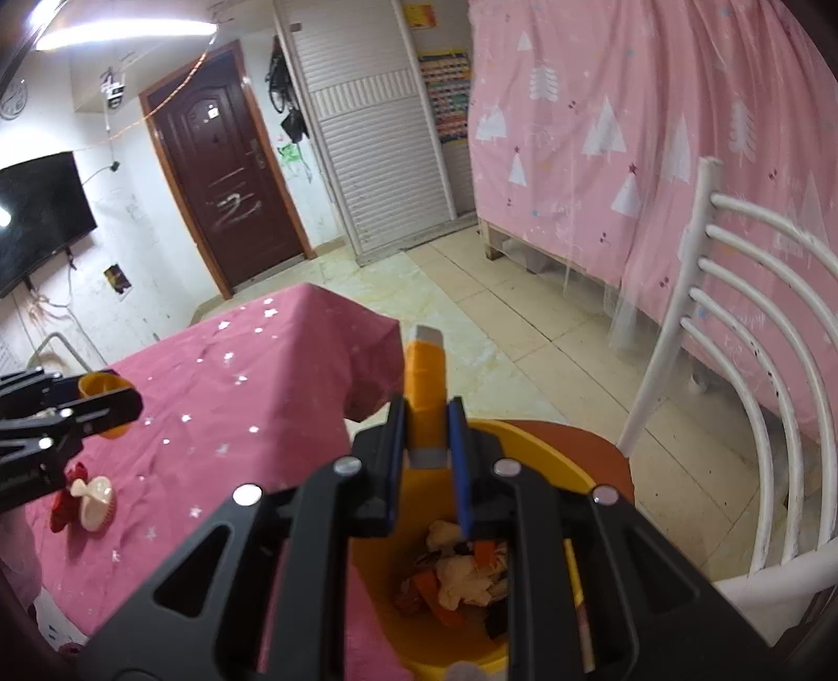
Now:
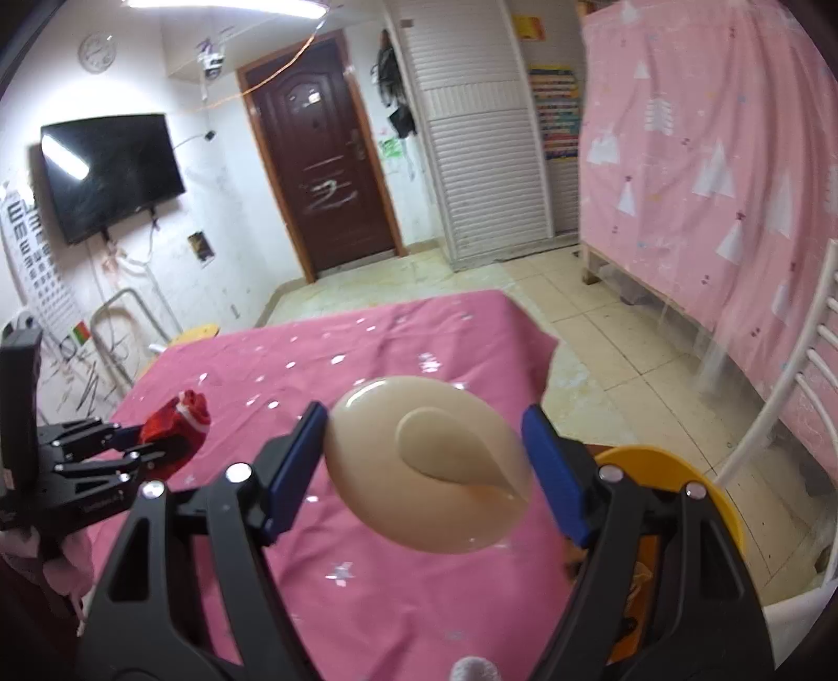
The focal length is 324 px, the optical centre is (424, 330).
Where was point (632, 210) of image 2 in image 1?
[523, 180]
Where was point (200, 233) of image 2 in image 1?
[115, 266]
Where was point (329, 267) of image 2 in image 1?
[243, 280]
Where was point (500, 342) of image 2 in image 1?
[284, 333]
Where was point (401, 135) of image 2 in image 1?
[295, 139]
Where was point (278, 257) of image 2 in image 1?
[194, 279]
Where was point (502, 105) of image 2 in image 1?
[392, 95]
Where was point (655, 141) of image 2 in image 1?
[541, 108]
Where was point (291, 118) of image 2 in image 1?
[192, 137]
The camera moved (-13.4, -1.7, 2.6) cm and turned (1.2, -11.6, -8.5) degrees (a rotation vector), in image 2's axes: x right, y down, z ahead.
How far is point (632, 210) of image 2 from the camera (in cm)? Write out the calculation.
Match in image 1: (523, 180)
Lens distortion: too large to triangulate
Depth by eye ≈ 109.0 cm
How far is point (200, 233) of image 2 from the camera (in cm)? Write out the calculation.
Match in image 1: (115, 266)
Lens distortion: too large to triangulate
Depth by eye ≈ 159.1 cm
